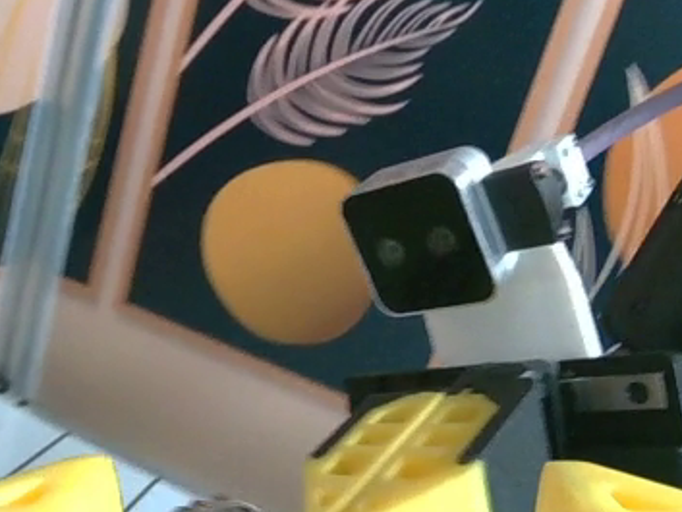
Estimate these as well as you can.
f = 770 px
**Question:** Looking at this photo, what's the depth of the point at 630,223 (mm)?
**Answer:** It's roughly 632 mm from the lens.

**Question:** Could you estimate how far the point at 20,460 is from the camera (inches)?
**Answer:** The camera is 26.5 in from the point at 20,460.

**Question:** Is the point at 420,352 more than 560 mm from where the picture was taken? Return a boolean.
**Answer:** True

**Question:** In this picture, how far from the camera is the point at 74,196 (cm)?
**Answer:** Its depth is about 75.7 cm.

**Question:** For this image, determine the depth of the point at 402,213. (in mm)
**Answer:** 223 mm.

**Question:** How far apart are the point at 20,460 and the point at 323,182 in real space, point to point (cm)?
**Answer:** I get 36.6 cm.

